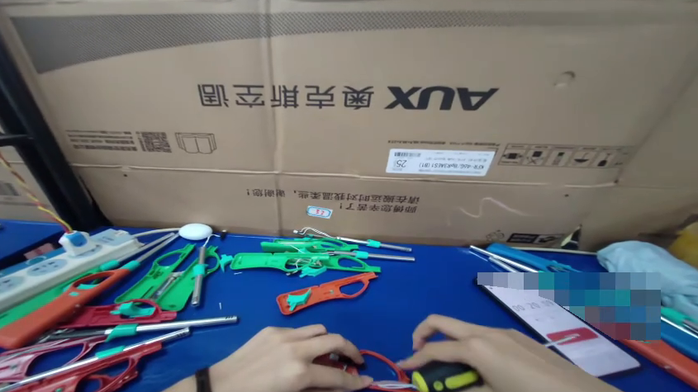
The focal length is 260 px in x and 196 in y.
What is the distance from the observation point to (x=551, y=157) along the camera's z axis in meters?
0.412

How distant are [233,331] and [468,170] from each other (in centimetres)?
42.1

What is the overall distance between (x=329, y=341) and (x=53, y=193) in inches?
21.84

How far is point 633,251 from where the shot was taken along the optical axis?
48.4 cm

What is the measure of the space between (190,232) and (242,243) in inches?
3.89

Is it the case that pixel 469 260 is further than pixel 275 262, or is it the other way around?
pixel 469 260

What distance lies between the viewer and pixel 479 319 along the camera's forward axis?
1.147 ft

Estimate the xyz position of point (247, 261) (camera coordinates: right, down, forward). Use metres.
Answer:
(-0.161, 0.138, 0.398)

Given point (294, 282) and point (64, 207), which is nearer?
point (294, 282)

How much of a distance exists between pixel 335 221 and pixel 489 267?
0.267 m

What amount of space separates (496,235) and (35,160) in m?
0.800

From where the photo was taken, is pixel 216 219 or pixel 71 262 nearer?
pixel 71 262

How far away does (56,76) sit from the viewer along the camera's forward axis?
326 millimetres

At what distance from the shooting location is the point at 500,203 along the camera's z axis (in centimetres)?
46.5

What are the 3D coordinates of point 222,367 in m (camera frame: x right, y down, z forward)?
(-0.108, 0.192, 0.209)

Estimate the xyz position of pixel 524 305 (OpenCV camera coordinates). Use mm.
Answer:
(225, 190, 376)

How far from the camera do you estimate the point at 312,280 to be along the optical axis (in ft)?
1.237

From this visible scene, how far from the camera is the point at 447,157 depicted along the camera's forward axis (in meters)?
0.404

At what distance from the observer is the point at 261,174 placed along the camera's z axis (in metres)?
0.415

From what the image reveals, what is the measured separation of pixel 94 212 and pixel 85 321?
306 mm

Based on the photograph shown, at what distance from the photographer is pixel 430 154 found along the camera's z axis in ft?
1.313
